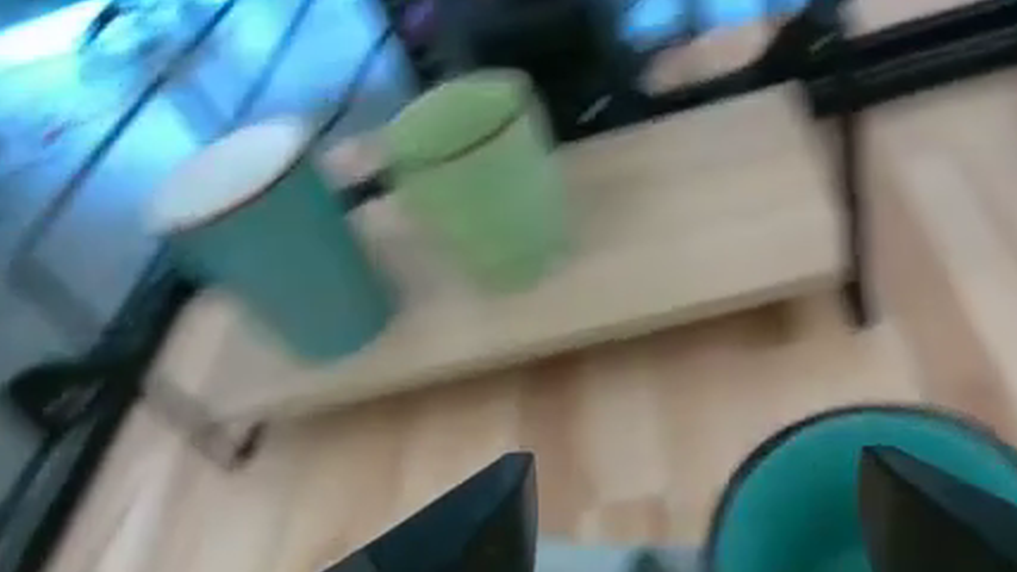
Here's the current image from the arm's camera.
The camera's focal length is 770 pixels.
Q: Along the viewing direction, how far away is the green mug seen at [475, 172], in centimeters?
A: About 39.3 cm.
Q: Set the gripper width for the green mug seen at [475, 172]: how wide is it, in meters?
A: About 0.087 m.
